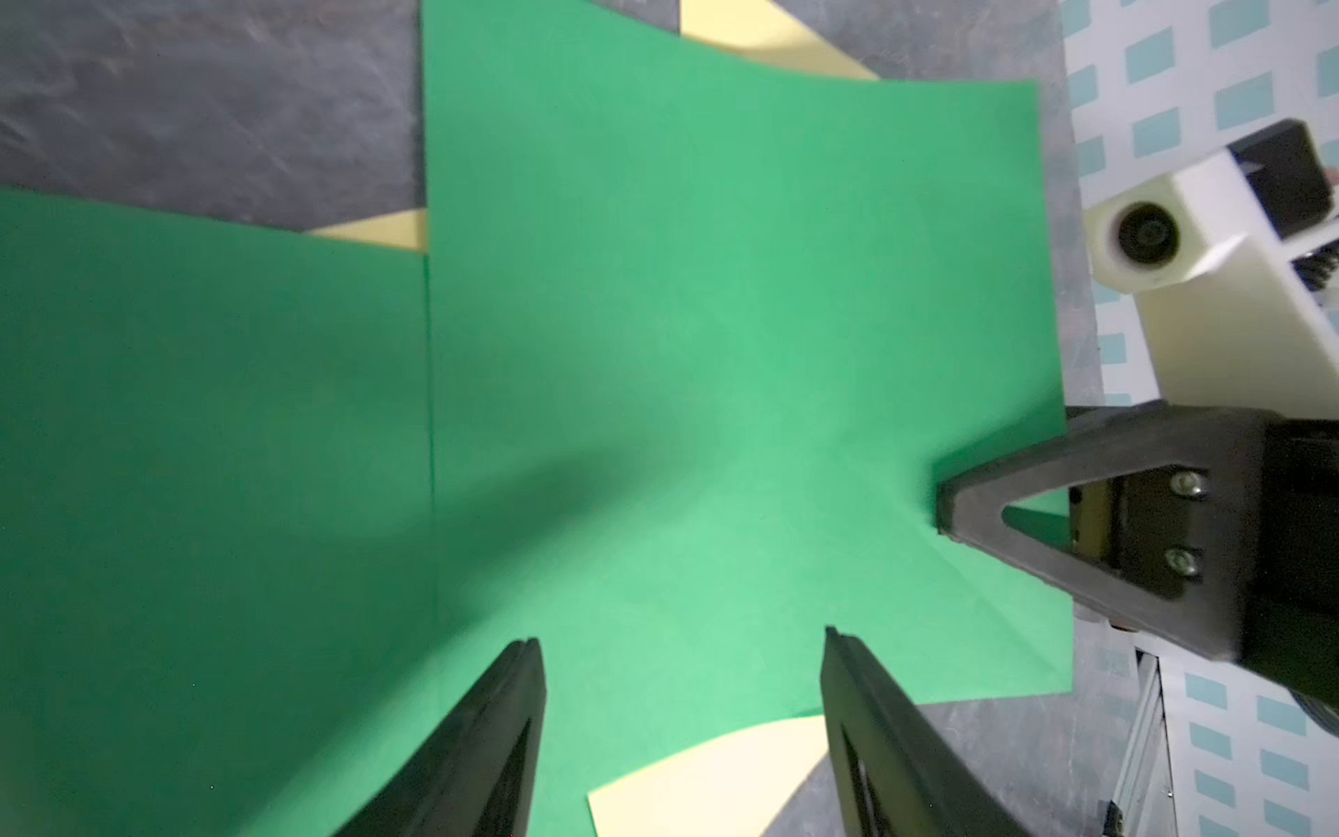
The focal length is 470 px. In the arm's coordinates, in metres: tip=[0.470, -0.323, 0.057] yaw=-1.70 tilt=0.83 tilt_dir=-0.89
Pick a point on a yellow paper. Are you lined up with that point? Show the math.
Yellow paper: at (718, 789)
Spot straight below the gripper: (600, 624)
Error right in the picture ≈ 0.044 m
Error up in the picture ≈ -0.057 m
Picture right, in the arm's axes = (cos(yaw), sin(yaw)) = (cos(-1.70), sin(-1.70)) = (-0.129, -0.992)
Picture up, in the arm's axes = (-sin(yaw), cos(yaw)) = (0.992, -0.129)
Move = error right × picture right + error up × picture up = 0.044 × (-0.129, -0.992) + (-0.057) × (0.992, -0.129) = (-0.062, -0.036) m
New position = tip + move = (0.470, -0.323) + (-0.062, -0.036) = (0.408, -0.359) m
Length of the move = √((-0.062)² + (-0.036)²) = 0.072 m
Lined up (within 0.02 m)? 0.072 ≥ 0.02, so no
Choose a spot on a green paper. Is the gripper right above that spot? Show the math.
Green paper: at (741, 263)
Spot straight below the gripper: (600, 624)
Error right in the picture ≈ 0.042 m
Error up in the picture ≈ 0.097 m
Picture right, in the arm's axes = (cos(yaw), sin(yaw)) = (cos(-1.70), sin(-1.70)) = (-0.129, -0.992)
Picture up, in the arm's axes = (-sin(yaw), cos(yaw)) = (0.992, -0.129)
Move = error right × picture right + error up × picture up = 0.042 × (-0.129, -0.992) + 0.097 × (0.992, -0.129) = (0.091, -0.054) m
New position = tip + move = (0.470, -0.323) + (0.091, -0.054) = (0.561, -0.377) m
Length of the move = √(0.091² + (-0.054)²) = 0.106 m
Lined up (within 0.02 m)? 0.106 ≥ 0.02, so no
